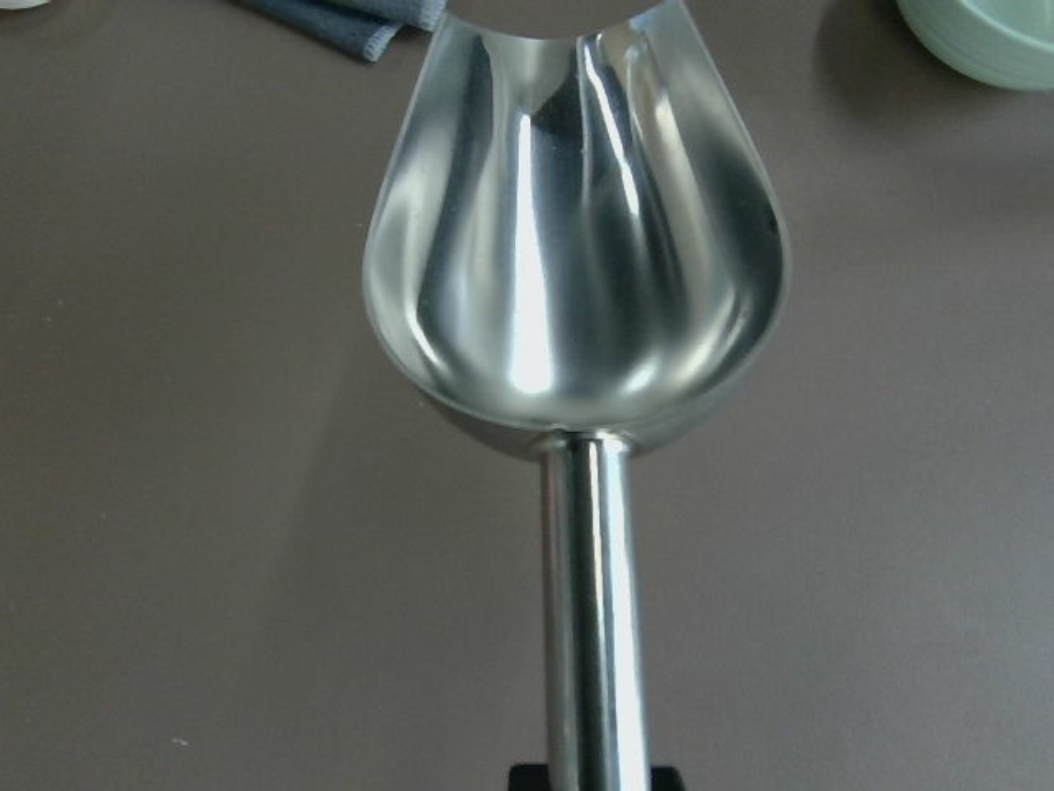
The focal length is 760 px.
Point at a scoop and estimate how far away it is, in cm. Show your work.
Pixel: (577, 272)
Endpoints: (375, 328), (700, 418)
Size in the image = √((700 - 375)² + (418 - 328)²) = 337 px
Real size ≈ 6.8 cm
Depth = focal length × real size / size in the image = 760 × 6.8 / 337 = 15.3 cm
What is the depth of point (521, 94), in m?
0.158
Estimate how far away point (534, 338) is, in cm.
14.9
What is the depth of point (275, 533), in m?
0.299
